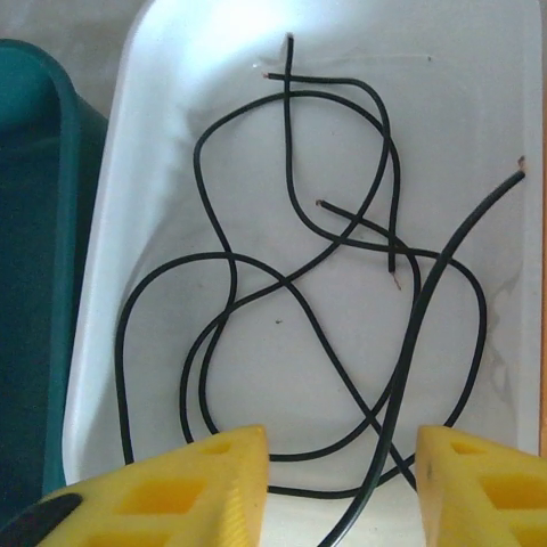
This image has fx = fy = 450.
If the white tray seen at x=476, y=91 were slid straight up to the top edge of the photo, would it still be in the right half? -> yes
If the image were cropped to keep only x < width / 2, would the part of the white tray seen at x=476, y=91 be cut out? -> yes
